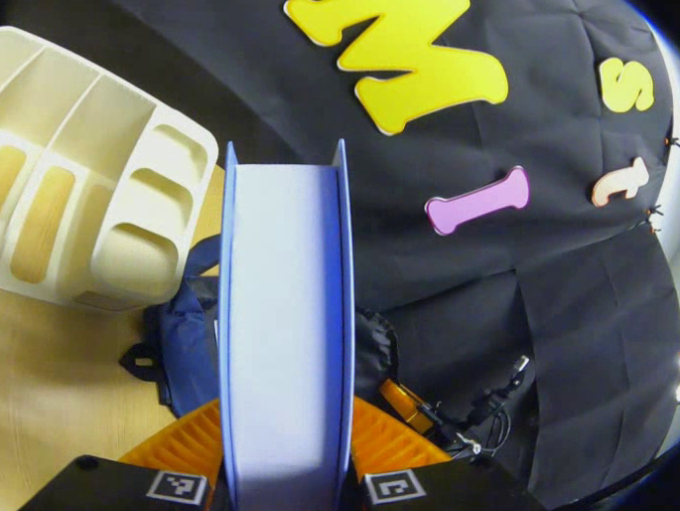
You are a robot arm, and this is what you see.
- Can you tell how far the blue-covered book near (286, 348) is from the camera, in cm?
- 9.9cm
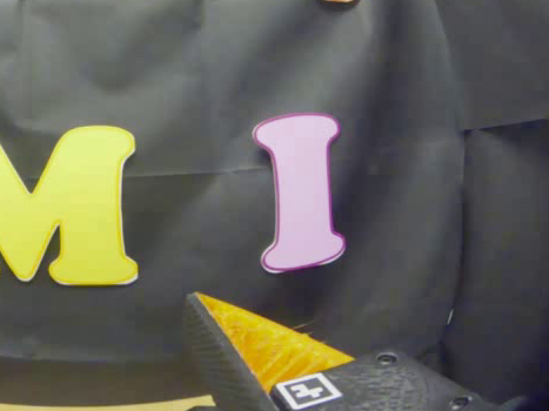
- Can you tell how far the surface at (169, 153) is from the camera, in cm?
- 62.7cm
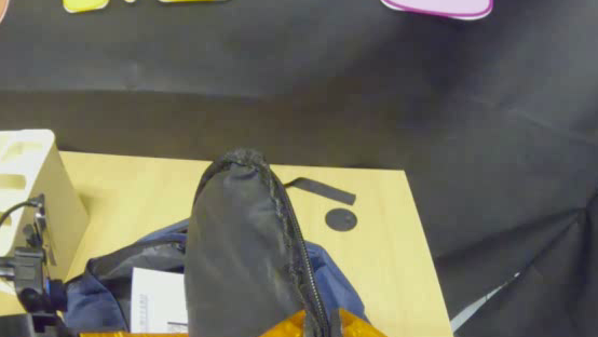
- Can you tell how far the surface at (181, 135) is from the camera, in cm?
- 70.1cm
